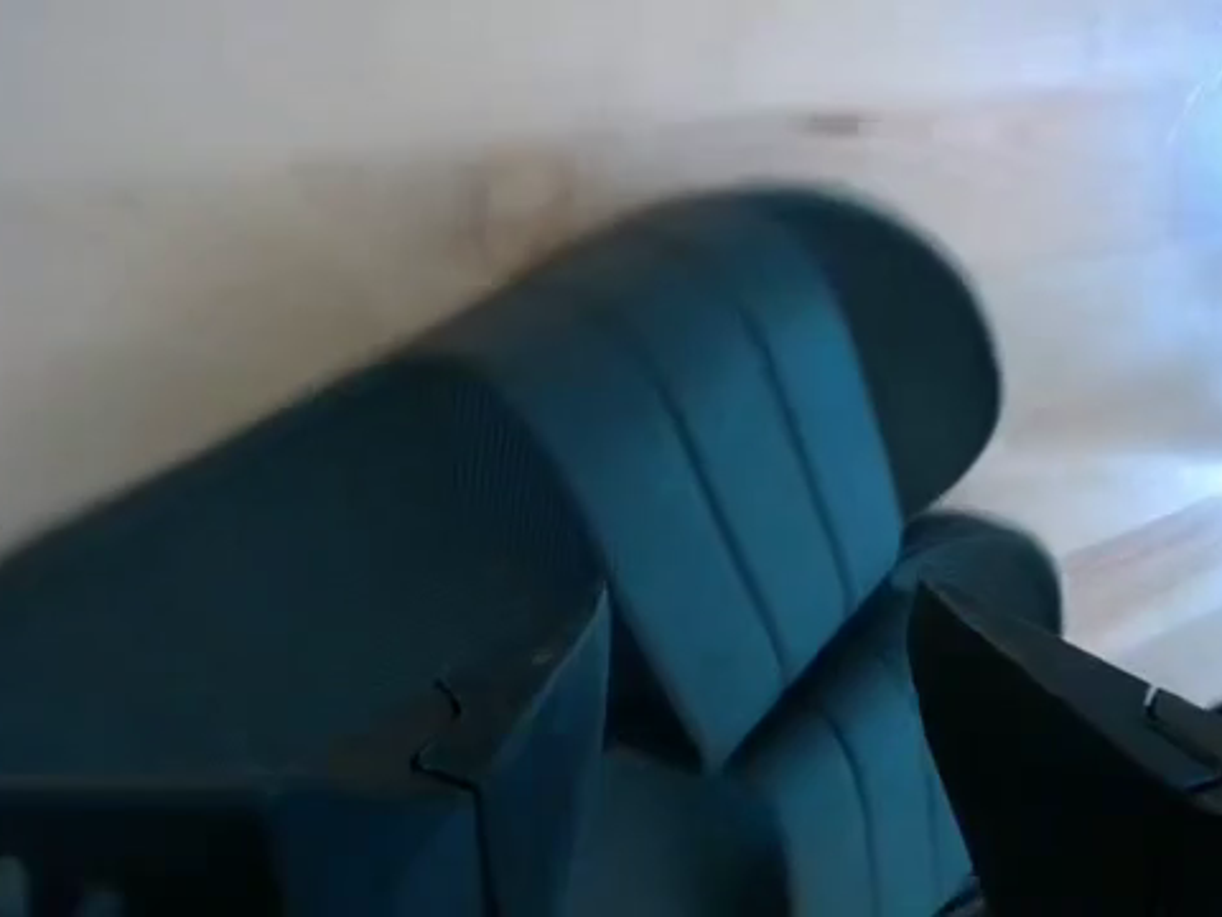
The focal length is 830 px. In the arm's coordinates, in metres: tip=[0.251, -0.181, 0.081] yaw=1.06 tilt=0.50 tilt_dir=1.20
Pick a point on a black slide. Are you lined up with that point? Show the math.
Black slide: at (681, 485)
Going straight down, the gripper lands at: (640, 542)
Offset right in the picture ≈ 0.009 m
Offset up in the picture ≈ 0.008 m
Picture right, in the arm's axes = (cos(yaw), sin(yaw)) = (cos(1.06), sin(1.06)) = (0.489, 0.872)
Picture up, in the arm's axes = (-sin(yaw), cos(yaw)) = (-0.872, 0.489)
Move = offset right × picture right + offset up × picture up = 0.009 × (0.489, 0.872) + 0.008 × (-0.872, 0.489) = (-0.003, 0.012) m
Goal = tip + move = (0.251, -0.181) + (-0.003, 0.012) = (0.248, -0.169) m
Distance to move = √((-0.003)² + 0.012²) = 0.012 m
Lined up (within 0.02 m)? 0.012 < 0.02, so yes
